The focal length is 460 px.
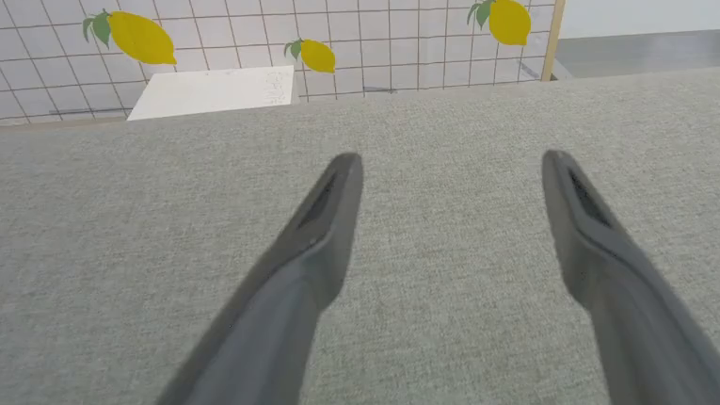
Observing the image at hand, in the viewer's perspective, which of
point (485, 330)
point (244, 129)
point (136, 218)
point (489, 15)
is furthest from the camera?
point (489, 15)

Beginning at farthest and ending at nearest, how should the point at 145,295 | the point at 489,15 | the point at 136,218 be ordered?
the point at 489,15
the point at 136,218
the point at 145,295

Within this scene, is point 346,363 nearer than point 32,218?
Yes

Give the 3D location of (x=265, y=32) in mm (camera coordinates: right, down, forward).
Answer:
(-149, -270, 730)

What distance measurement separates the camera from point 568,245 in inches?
3.24

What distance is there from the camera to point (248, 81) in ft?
2.436

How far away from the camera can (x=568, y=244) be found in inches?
3.24

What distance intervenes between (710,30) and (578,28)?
1.223 feet

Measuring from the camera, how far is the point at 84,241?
20.4 cm

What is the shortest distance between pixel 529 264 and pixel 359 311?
0.066 meters

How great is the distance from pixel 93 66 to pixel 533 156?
750mm

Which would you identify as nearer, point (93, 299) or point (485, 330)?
point (485, 330)

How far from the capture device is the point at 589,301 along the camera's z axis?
0.078m

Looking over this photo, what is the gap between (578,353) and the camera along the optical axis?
0.146 metres

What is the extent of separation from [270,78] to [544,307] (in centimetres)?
66.7

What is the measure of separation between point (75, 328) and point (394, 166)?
137 mm

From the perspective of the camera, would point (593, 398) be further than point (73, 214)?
No

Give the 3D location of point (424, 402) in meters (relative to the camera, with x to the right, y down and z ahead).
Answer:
(0.019, 0.058, 0.142)

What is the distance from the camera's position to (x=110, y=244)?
0.201 m

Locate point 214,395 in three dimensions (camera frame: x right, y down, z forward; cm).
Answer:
(-1.8, 2.3, 6.3)

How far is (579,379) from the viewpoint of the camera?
0.460 ft

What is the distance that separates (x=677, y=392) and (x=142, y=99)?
76.8 cm

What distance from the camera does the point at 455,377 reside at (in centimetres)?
14.5
